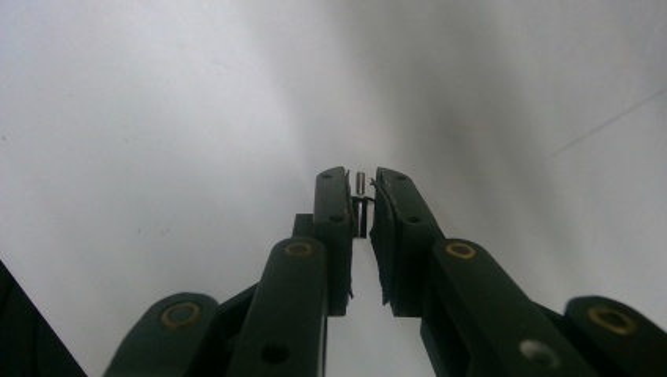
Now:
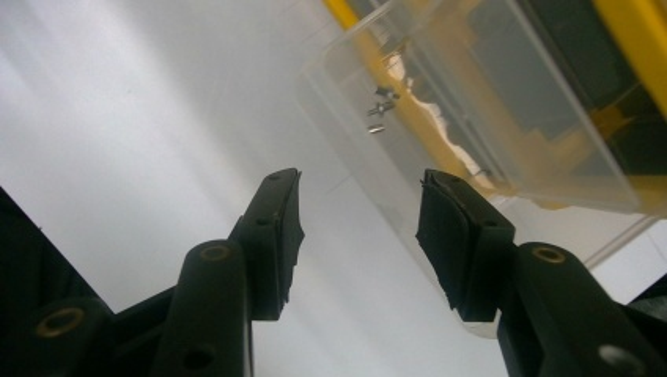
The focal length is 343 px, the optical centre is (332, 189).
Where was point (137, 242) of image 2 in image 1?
[129, 210]
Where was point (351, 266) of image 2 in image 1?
hidden
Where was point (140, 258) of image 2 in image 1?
[133, 245]
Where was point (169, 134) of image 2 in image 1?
out of view
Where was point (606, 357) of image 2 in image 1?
on the gripper
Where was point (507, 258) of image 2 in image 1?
on the gripper
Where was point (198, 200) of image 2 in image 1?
[273, 133]
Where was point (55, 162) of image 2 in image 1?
out of view
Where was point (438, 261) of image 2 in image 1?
on the gripper
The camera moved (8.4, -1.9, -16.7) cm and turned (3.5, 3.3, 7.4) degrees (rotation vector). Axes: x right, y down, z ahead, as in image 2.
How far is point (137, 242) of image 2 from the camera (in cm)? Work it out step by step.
Match in image 1: (129, 210)
Lens distortion: small
Without the rotation = (129, 210) rotated by (-3.5, -3.3, -7.4) degrees = (106, 261)
Parallax in x = 106 - 137 = -31 px
Pixels from centre = 106 - 332 = -226 px
Depth = (focal length * move right - pixels from centre * move ahead) / parallax = (343 * 8.4 - (-226) * (-16.7)) / (-31) = (2881.2 - 3774.2) / (-31) = -893 / (-31) = 28.8 cm
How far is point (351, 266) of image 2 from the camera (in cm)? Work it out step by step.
Match in image 1: hidden, so can't triangulate
Depth ~ 31.8 cm
